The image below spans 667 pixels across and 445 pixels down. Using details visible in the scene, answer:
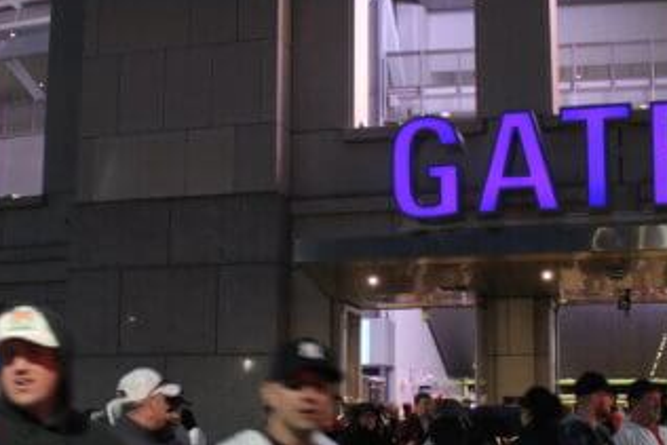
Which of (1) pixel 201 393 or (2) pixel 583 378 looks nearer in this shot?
(2) pixel 583 378

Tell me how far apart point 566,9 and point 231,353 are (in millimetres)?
21181

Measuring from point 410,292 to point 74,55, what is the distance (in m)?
7.71

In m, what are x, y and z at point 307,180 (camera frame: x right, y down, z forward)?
(-0.43, -0.68, 18.60)

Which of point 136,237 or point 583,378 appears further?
point 136,237

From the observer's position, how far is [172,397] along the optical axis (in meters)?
6.72

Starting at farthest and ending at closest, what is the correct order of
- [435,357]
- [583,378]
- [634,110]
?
1. [435,357]
2. [634,110]
3. [583,378]

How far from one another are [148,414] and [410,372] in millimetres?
25275

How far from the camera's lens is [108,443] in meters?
3.34

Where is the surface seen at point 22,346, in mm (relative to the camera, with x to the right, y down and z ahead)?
(-859, 343, 3123)

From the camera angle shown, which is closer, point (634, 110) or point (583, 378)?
point (583, 378)

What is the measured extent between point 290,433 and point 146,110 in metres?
15.7

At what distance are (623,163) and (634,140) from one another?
15.0 inches

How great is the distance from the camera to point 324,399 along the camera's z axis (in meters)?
3.77

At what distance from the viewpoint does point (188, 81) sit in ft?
61.9

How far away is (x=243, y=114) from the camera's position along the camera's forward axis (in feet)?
60.6

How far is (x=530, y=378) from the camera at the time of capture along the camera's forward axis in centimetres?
1826

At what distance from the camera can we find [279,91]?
18.4 meters

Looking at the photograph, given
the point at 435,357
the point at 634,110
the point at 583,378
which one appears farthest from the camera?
the point at 435,357

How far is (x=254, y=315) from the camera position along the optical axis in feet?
58.4

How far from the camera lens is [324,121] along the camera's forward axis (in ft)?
61.4

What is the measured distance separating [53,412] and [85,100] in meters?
16.8

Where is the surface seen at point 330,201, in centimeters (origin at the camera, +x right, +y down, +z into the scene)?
(-6, -33, 1837)
